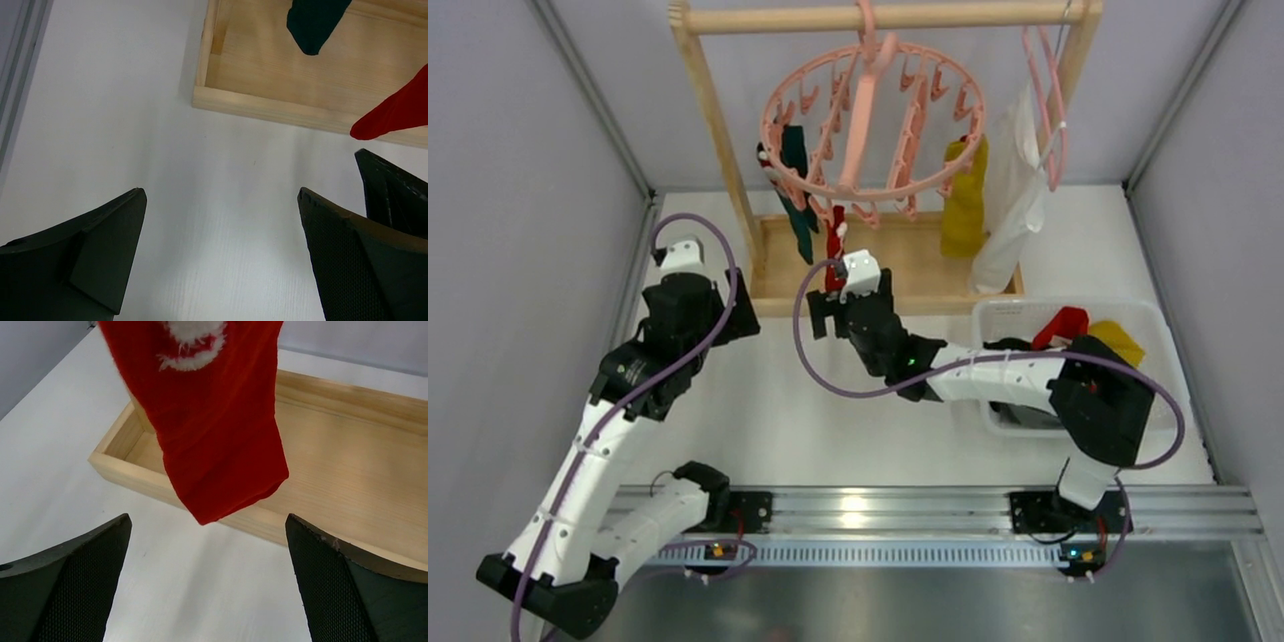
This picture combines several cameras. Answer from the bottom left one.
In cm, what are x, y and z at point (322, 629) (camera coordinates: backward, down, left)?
(-10.3, 5.8, -4.3)

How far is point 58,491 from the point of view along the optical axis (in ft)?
1.20

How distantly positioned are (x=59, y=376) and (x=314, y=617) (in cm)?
57.0

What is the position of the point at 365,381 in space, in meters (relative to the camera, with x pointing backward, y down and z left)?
(-0.432, -0.170, -0.253)

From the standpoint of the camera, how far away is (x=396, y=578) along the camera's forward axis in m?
0.07

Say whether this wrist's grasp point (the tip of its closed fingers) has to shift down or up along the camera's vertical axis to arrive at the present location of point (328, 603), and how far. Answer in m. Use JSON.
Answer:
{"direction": "down", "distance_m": 0.025}

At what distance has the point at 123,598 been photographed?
0.29 metres

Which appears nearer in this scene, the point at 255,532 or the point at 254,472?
the point at 254,472

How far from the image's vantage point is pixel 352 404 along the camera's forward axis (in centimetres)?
36.9

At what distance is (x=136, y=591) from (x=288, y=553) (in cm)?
17.9

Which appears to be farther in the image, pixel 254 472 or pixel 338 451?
pixel 338 451

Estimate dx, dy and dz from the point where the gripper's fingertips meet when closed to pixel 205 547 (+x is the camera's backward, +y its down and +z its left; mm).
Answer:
(-165, 56, 6)

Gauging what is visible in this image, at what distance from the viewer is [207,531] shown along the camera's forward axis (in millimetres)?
323

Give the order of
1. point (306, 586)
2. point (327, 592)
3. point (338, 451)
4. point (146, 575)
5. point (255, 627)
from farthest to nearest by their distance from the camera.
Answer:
point (338, 451) → point (146, 575) → point (255, 627) → point (306, 586) → point (327, 592)

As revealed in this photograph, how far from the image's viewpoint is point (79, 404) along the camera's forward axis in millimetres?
449

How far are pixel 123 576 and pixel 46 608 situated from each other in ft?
0.81

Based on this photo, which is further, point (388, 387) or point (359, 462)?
point (388, 387)

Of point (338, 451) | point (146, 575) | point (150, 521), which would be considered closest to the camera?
point (146, 575)

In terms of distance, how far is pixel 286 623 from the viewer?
10.62 inches

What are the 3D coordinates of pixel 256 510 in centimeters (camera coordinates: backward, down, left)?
(-27.8, 2.8, -4.5)

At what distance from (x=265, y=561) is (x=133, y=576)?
0.15 meters

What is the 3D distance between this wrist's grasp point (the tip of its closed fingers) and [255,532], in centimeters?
17.0

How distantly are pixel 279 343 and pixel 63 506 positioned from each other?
475 mm

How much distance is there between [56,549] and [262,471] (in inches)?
4.78

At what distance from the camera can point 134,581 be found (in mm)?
300

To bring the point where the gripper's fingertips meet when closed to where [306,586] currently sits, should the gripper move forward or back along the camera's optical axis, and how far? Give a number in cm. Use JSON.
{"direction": "back", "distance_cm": 2.9}

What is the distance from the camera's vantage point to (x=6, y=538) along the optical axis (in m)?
0.34
